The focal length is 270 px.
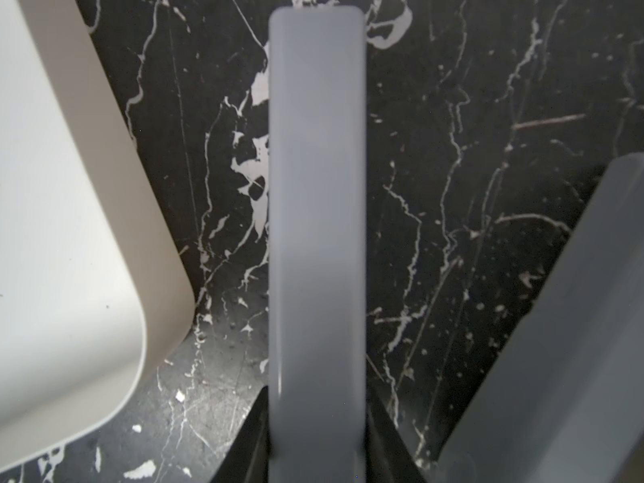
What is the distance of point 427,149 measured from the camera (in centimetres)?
11.3

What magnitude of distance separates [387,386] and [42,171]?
17.5cm

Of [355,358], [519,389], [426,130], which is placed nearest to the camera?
[355,358]

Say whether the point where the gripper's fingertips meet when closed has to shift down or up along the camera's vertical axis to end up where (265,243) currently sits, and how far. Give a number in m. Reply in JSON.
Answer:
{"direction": "up", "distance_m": 0.050}

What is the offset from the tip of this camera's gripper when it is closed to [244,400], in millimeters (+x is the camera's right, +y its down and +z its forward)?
(-35, 12, 21)

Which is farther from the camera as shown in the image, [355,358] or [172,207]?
[172,207]

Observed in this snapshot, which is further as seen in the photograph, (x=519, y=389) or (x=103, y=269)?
(x=103, y=269)

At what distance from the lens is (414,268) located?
0.368 feet

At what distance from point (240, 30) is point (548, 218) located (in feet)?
0.487

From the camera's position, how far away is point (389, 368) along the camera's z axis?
112mm

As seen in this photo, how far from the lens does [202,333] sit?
0.386ft

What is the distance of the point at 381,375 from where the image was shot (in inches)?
4.43

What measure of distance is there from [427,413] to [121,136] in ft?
0.536

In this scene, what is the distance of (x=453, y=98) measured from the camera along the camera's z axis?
4.41 inches

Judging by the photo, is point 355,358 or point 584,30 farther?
point 584,30

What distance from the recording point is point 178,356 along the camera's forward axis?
0.118 meters

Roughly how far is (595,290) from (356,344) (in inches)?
3.23

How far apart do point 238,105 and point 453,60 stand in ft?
0.303

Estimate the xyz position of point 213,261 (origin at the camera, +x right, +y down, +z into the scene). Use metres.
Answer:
(-0.047, 0.008, 0.118)

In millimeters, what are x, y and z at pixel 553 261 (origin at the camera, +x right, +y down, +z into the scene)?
(94, 8, 109)

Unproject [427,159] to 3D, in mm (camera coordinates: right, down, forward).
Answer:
(44, -32, 112)

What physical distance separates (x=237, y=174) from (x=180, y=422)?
10.3 centimetres

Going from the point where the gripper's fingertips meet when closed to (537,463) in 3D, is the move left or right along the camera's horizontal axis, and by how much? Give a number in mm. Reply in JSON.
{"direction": "right", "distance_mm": 62}

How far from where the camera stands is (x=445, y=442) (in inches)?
4.37

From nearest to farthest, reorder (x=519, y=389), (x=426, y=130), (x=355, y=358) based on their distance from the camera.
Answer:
(x=355, y=358)
(x=519, y=389)
(x=426, y=130)

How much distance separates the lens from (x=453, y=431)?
0.363 ft

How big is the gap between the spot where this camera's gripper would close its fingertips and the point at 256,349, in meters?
0.037
